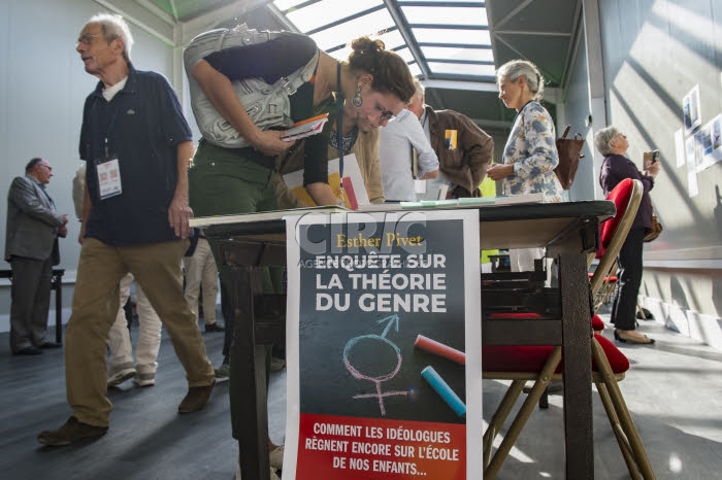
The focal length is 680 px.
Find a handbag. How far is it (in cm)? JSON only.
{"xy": [568, 158], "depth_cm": 398.1}
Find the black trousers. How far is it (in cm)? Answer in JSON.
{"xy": [628, 280], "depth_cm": 471.1}
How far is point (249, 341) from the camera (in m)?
1.81
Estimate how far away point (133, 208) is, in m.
2.87
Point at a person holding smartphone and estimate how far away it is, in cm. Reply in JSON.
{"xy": [635, 234], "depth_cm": 470.6}
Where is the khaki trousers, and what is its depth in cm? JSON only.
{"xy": [104, 312], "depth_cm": 282.1}
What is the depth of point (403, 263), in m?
1.74
